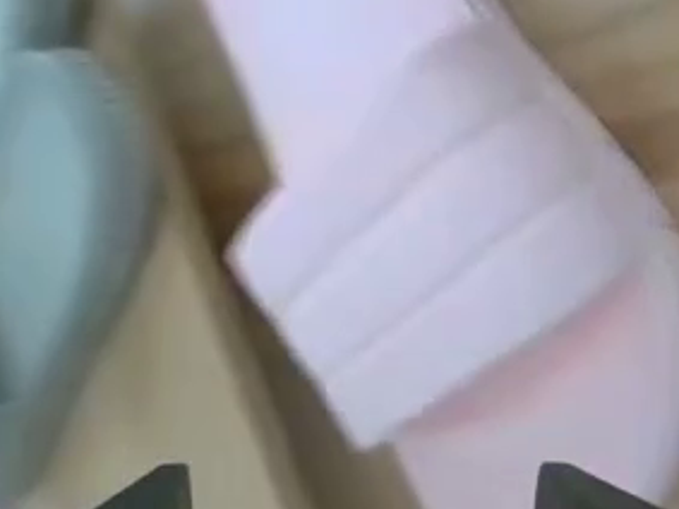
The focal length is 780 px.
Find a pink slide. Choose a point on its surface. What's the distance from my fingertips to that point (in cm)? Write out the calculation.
Where the fingertips would meet: at (376, 489), depth: about 10.9 cm
Pink slide: at (459, 255), depth: about 18.4 cm
Forward = object depth - fingertip depth = 18.4 - 10.9 = 7.5 cm
Right of the fingertips: about 2.7 cm
Down from the fingertips: about -4.2 cm
Total distance = sqrt(forward^2 + right^2 + down^2) = sqrt(7.5^2 + 2.7^2 + (-4.2)^2) = 9.0 cm
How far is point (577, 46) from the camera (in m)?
0.221
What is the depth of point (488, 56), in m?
0.188
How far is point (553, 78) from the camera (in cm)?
20.2
